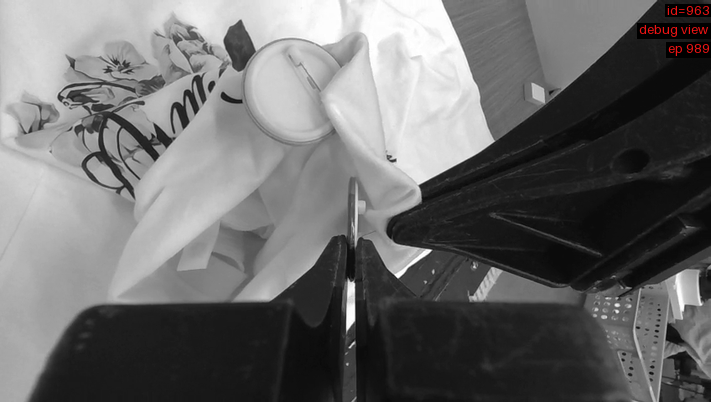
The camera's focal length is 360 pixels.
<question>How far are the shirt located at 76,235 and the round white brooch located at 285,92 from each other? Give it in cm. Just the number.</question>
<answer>13.8</answer>
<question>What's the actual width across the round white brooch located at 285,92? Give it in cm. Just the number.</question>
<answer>3.0</answer>
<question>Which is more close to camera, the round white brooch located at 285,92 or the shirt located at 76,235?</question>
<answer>round white brooch</answer>
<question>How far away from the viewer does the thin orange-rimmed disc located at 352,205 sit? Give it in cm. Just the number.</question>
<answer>13.6</answer>
